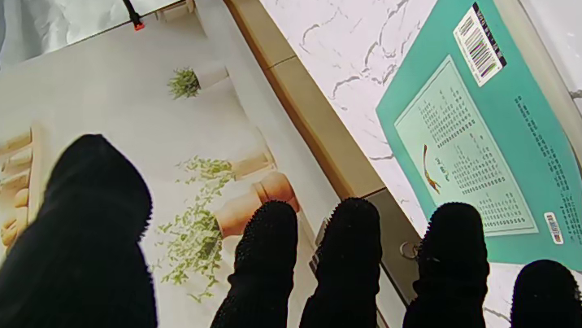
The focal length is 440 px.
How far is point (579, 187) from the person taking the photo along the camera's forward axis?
0.166m

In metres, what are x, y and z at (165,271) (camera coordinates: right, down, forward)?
(-0.190, 0.165, 0.683)

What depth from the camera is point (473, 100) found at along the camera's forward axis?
8.63 inches

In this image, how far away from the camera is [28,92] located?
1089mm

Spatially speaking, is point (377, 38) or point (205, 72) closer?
point (377, 38)

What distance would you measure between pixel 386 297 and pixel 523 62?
44.3cm

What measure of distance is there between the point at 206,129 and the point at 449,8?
2.320 ft

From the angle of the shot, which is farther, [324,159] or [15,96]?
[15,96]

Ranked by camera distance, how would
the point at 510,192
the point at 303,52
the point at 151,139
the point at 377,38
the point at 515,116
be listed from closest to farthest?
the point at 515,116, the point at 510,192, the point at 377,38, the point at 303,52, the point at 151,139

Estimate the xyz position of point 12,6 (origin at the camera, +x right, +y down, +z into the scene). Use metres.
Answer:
(-1.450, -0.817, 2.516)

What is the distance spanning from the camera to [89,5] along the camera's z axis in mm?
2261

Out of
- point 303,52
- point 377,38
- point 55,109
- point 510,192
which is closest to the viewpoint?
point 510,192

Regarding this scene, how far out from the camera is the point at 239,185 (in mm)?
764

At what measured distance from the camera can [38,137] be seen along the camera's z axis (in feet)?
3.201

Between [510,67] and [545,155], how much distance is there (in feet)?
0.131

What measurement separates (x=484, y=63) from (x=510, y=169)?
2.13 inches

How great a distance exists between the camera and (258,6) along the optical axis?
1.068 meters

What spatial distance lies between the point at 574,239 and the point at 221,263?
1.803 ft

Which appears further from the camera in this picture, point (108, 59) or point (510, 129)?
point (108, 59)

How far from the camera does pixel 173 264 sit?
2.250 ft

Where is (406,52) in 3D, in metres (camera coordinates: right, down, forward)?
(0.077, -0.073, 0.295)

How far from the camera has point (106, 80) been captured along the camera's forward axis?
1044 millimetres

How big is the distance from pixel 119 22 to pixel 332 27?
1.921m
